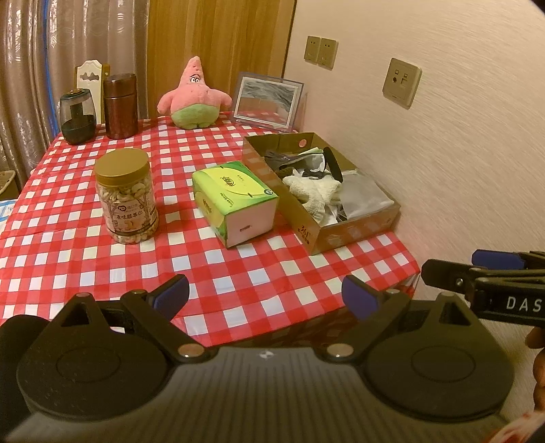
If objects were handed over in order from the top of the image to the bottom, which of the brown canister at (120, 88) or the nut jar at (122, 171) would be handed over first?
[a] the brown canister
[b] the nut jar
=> a
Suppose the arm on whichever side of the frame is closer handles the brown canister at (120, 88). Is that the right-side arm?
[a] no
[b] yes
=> a
